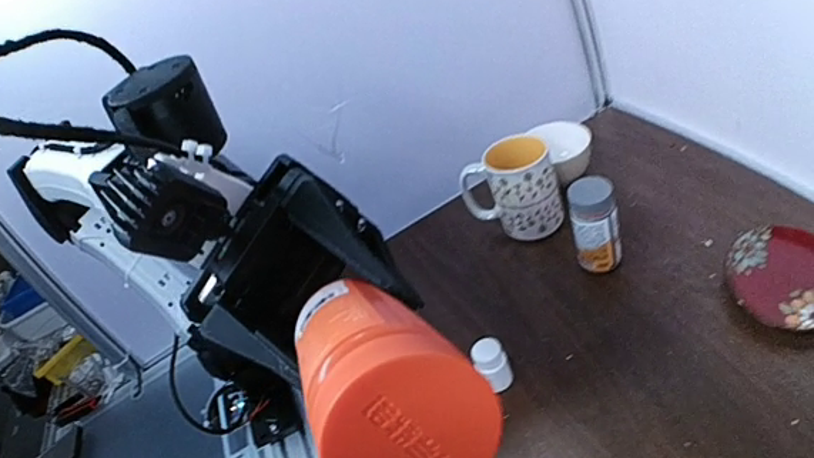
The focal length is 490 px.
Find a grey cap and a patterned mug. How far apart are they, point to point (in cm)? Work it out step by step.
Grey cap: at (590, 194), depth ≈ 48.0 cm
Patterned mug: at (533, 209), depth ≈ 58.3 cm
Gap across the image ≈ 3.1 cm
Depth gap = 58.3 - 48.0 = 10.3 cm
Total distance = √(gap across the image² + depth gap²) = √(3.1² + 10.3²) = 10.8 cm
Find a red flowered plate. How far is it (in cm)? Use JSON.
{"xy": [771, 258], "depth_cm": 41.7}
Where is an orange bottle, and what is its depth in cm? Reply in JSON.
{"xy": [404, 415], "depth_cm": 11.9}
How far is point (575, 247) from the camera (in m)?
0.584
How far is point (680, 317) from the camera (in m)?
0.445
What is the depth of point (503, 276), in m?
0.606
